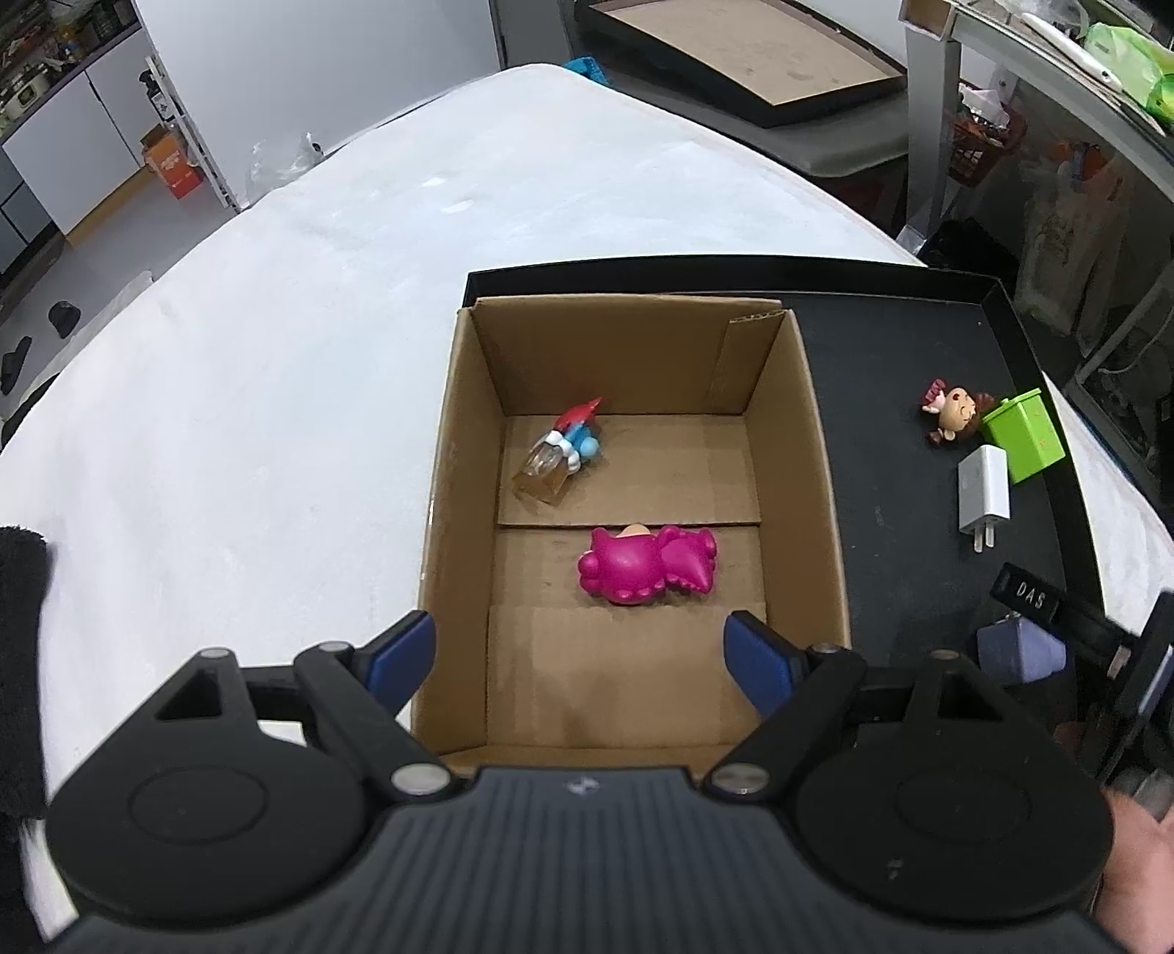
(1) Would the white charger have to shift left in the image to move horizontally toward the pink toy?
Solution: Yes.
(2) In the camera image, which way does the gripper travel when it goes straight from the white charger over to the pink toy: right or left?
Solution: Left.
